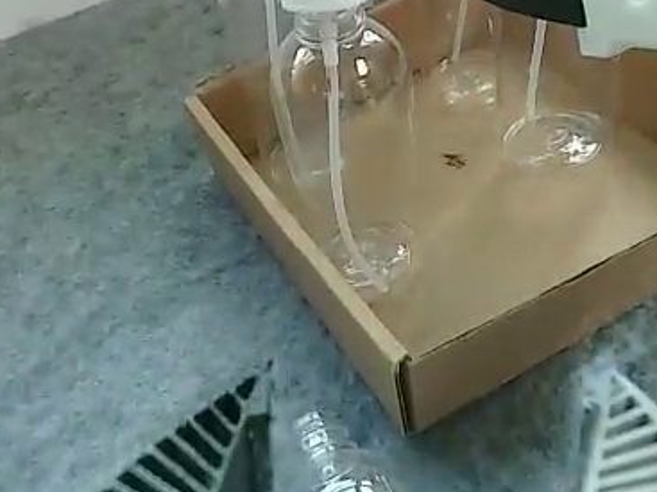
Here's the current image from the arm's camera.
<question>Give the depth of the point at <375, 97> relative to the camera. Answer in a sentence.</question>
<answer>The depth of the point at <375, 97> is 9.1 inches.</answer>
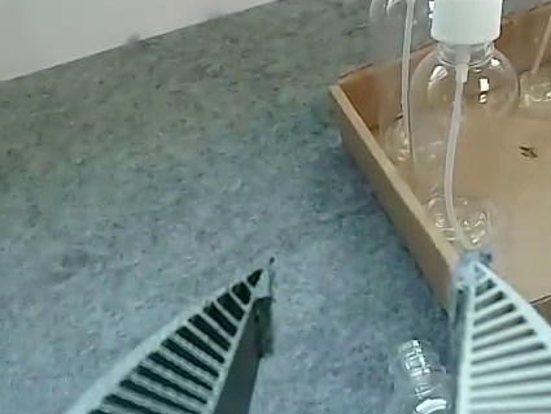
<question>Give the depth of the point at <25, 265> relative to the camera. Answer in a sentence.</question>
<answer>The depth of the point at <25, 265> is 12.5 inches.</answer>
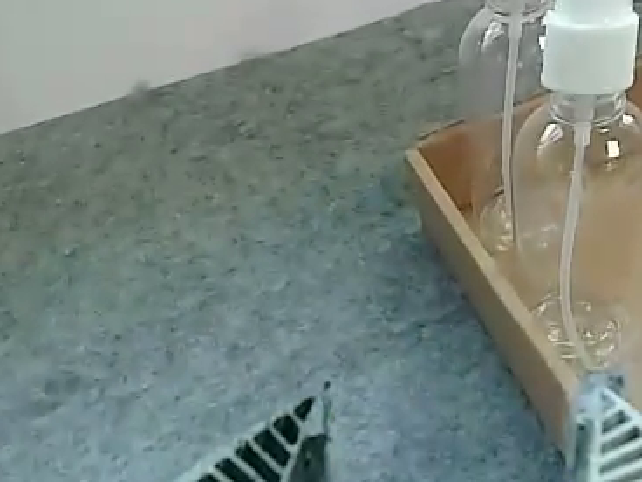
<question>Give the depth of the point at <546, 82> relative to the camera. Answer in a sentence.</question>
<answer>The depth of the point at <546, 82> is 8.2 inches.</answer>
